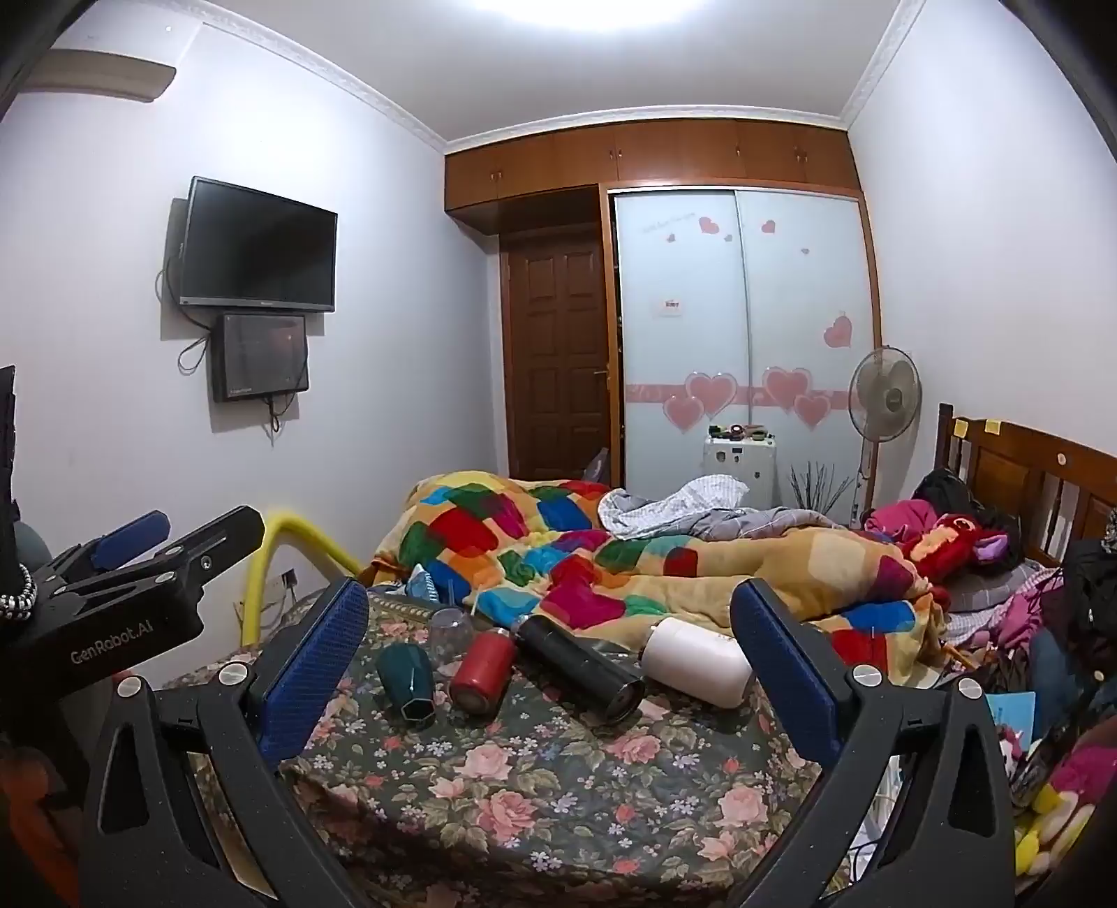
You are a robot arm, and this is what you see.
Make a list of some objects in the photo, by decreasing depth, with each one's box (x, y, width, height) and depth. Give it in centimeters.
brown wooden door: [502, 230, 107, 250]; 304.3 cm
brown wooden door: [445, 146, 54, 64]; 229.6 cm
brown wooden door: [554, 125, 64, 61]; 206.5 cm
brown wooden door: [614, 119, 69, 61]; 195.1 cm
brown wooden door: [679, 119, 66, 60]; 183.7 cm
brown wooden door: [738, 120, 68, 62]; 172.3 cm
brown wooden door: [799, 126, 61, 63]; 161.0 cm
standing fan: [850, 346, 72, 96]; 141.8 cm
colorful patchwork blanket: [361, 471, 582, 212]; 108.5 cm
black television: [175, 177, 162, 135]; 105.6 cm
clear plastic cup: [428, 608, 48, 61]; 53.9 cm
red bottle: [449, 628, 67, 87]; 45.0 cm
white bottle: [640, 617, 112, 91]; 42.3 cm

